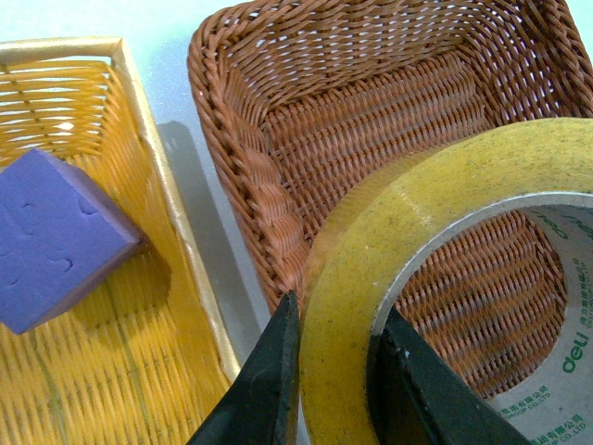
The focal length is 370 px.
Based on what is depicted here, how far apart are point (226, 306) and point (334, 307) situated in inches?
7.08

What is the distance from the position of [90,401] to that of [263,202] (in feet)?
0.521

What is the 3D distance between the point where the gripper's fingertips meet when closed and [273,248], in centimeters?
8.7

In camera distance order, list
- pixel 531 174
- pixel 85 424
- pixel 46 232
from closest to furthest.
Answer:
pixel 531 174
pixel 46 232
pixel 85 424

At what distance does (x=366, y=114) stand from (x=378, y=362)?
8.58 inches

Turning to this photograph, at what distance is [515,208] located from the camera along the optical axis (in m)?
0.079

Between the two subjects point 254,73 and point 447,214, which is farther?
point 254,73

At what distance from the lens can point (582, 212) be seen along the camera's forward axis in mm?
93

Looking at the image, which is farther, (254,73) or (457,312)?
(457,312)

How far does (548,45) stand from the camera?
9.78 inches

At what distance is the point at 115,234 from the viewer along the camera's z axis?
0.557 feet

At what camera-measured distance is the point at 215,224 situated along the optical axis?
25.1 centimetres

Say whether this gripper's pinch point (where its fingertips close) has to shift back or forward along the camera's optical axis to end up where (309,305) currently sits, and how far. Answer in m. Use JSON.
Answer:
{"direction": "back", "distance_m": 0.021}

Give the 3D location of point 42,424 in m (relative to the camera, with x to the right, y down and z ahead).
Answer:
(-0.146, 0.113, 0.211)

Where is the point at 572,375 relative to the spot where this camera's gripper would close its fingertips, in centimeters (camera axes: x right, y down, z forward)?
(8.0, 2.6, 1.6)

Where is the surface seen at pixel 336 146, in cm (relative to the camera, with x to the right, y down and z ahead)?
(2.9, -5.7, 26.1)

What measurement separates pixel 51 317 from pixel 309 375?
162mm

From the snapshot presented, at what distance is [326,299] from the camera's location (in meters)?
0.081

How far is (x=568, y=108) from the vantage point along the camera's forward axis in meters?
0.250

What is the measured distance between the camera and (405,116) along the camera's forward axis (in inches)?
10.79

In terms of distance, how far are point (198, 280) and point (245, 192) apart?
0.050 m

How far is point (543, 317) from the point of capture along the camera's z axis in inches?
11.02

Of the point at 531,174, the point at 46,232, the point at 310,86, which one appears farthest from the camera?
the point at 310,86

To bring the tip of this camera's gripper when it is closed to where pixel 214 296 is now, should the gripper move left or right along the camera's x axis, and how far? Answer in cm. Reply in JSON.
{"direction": "left", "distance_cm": 5.0}

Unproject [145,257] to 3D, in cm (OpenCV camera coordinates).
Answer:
(-9.3, 1.8, 22.9)

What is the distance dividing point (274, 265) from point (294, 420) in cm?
10.7

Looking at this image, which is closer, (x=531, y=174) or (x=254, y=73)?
(x=531, y=174)
